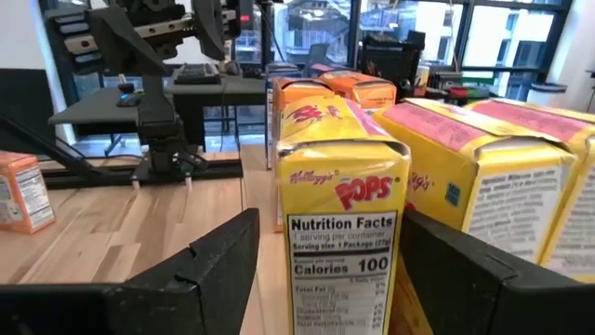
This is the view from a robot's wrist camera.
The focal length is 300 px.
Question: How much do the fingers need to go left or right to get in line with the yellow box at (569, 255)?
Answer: 3.8 inches right

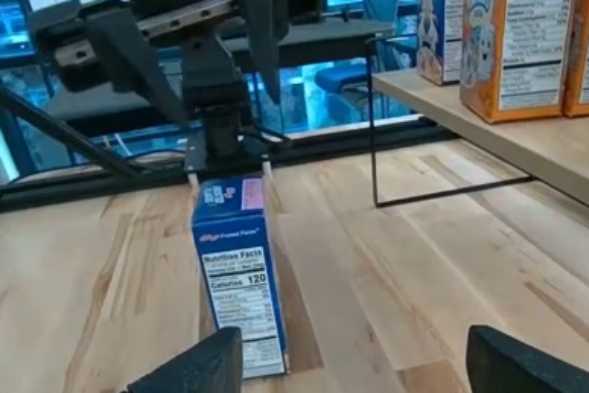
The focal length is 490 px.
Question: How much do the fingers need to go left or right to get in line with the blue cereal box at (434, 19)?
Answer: 3.4 inches right

